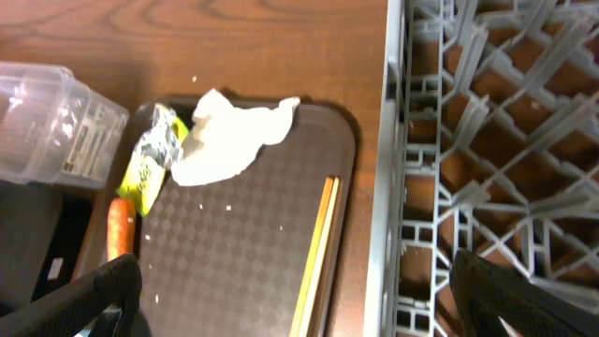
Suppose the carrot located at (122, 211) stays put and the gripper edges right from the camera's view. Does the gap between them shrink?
no
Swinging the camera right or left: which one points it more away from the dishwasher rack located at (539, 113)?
left
